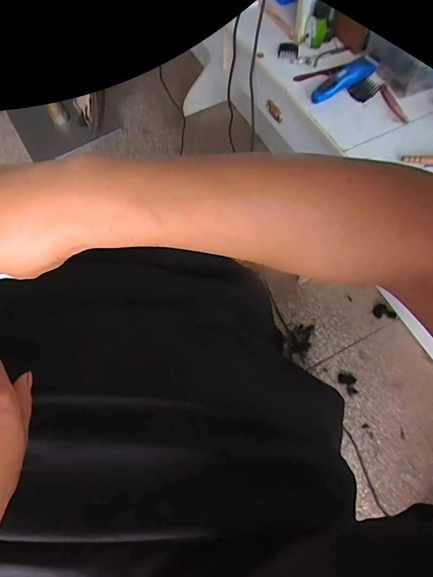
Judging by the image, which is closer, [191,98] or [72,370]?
[72,370]

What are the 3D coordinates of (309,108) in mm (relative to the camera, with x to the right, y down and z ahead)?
(210, -409, 793)

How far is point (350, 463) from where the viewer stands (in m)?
1.169

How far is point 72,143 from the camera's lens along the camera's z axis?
5.662 ft

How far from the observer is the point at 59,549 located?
0.334 metres

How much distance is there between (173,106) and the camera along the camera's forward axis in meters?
1.764

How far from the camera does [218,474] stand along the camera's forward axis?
44.7cm

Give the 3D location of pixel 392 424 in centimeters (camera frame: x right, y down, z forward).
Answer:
(60.7, 46.8, 120.7)

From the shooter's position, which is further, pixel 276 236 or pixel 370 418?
pixel 370 418

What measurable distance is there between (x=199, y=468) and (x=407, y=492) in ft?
3.392

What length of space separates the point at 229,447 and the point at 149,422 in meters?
0.119

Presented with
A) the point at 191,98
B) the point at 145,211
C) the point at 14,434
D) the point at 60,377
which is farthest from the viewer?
the point at 191,98

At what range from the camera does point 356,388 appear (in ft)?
4.106

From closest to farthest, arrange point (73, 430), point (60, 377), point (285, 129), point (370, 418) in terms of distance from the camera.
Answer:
point (73, 430) → point (60, 377) → point (285, 129) → point (370, 418)

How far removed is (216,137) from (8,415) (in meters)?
1.805

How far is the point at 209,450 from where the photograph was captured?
459 mm

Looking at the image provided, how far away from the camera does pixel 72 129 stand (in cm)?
169.5

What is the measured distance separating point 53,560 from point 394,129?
3.000 ft

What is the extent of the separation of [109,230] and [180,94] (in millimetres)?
1824

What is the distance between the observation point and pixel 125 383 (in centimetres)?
60.1

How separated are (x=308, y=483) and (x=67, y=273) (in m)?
0.506

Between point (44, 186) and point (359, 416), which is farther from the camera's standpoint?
point (359, 416)

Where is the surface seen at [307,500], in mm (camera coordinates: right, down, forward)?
(127, 297, 489)
